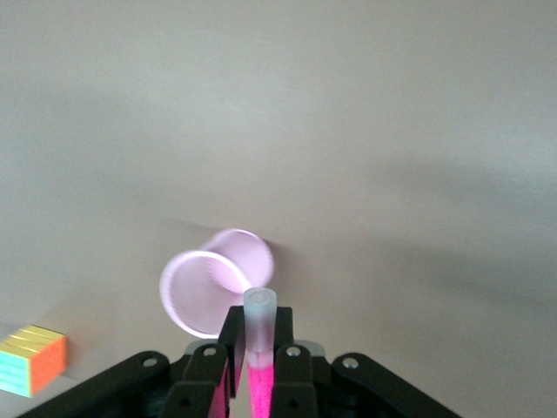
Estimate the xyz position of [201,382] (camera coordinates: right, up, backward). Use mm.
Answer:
(-22, -48, -94)

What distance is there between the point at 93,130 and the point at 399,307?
42.7cm

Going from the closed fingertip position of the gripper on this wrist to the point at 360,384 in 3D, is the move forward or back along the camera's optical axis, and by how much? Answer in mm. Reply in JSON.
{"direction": "back", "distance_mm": 65}

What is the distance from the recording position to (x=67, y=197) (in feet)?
1.458

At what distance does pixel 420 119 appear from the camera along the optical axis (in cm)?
34.3

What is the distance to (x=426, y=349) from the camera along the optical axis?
38.9 centimetres

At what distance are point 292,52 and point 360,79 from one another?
77 mm

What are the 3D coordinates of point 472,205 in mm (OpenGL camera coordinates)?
(199, 7, -349)

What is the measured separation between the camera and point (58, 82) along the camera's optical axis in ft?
1.358

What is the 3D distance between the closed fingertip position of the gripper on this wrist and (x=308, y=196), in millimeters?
235

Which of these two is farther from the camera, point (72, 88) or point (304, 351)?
point (72, 88)

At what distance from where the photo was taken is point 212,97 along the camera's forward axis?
0.380 meters

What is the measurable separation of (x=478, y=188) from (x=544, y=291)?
0.431ft

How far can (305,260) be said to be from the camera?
397 millimetres

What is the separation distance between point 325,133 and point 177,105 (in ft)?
0.570

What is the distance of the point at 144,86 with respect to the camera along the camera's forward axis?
1.292 feet

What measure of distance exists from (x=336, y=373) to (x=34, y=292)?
538mm

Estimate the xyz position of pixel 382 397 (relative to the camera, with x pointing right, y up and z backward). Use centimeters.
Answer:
(2.8, -5.1, -9.3)

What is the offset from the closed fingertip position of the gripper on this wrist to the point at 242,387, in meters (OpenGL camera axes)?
(-0.041, -0.171, -0.283)

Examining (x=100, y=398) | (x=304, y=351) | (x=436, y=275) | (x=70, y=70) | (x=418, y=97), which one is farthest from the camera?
(x=70, y=70)

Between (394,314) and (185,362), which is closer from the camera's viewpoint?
(185,362)

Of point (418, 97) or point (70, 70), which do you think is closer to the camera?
point (418, 97)

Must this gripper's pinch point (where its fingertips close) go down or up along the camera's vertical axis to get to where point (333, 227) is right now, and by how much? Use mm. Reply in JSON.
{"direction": "up", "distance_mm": 45}

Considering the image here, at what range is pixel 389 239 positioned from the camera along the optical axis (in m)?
0.373

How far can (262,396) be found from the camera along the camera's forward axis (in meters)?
0.172

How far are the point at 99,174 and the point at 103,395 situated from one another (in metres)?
0.394

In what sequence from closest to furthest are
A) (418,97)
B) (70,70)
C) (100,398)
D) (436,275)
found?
1. (100,398)
2. (418,97)
3. (436,275)
4. (70,70)
